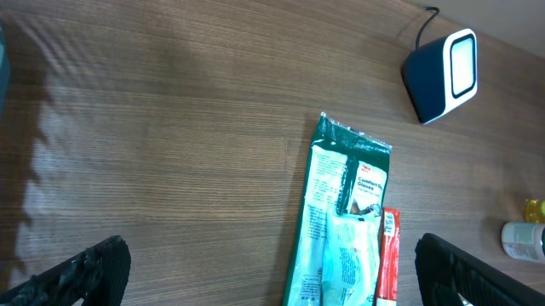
How far forward, along the gripper's axis, is the barcode from the tips of the jaws, in mm? Roughly is fine.
approximately 244 millimetres
Would a 600 millimetres advance of the TCP along its approach vector fall short of the green packet?
no
Would the gripper have to move left or right to meet the green packet?
right
